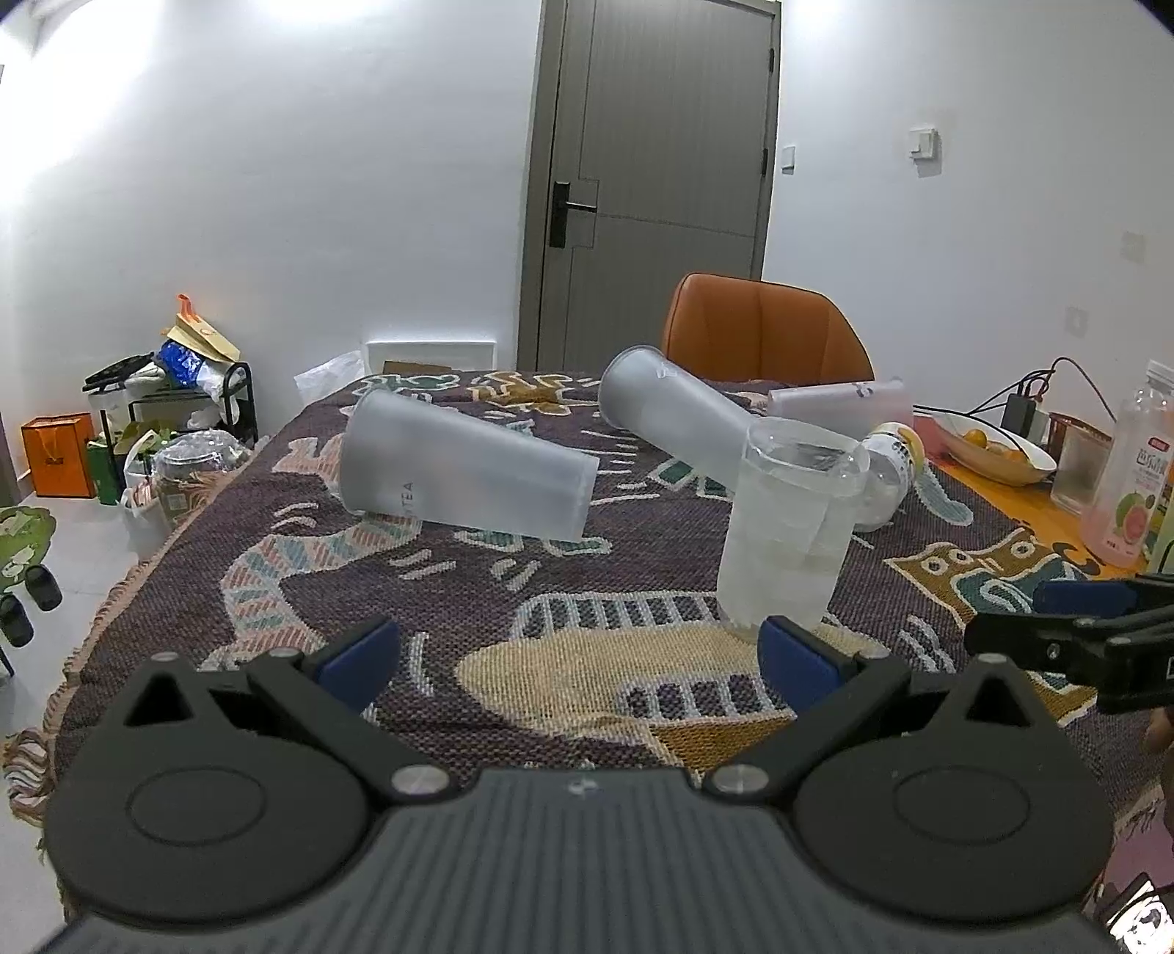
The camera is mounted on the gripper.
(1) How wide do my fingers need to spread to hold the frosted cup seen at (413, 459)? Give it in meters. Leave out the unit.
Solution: 0.065
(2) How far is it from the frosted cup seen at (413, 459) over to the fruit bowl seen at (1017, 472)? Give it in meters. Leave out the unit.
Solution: 0.666
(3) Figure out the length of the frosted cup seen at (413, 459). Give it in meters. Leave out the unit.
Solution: 0.148
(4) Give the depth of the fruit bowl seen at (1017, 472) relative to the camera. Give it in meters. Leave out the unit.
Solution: 0.512
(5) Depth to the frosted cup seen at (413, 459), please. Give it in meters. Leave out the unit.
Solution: 0.308
